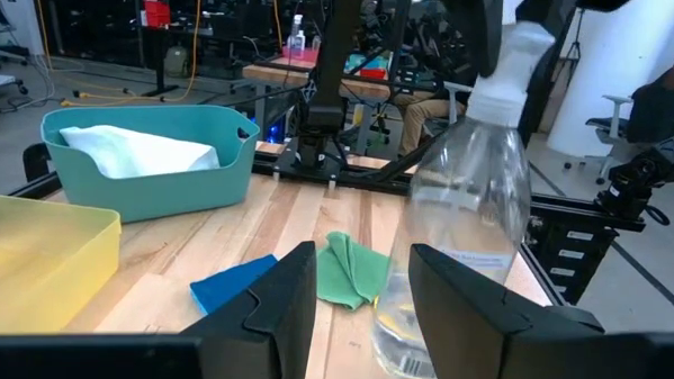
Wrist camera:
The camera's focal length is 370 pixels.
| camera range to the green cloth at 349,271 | 46.2 cm |
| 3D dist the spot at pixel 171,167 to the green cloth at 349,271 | 33.1 cm |
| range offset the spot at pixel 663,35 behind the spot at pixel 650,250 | 61.8 cm |
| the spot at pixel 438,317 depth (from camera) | 8.4 cm |
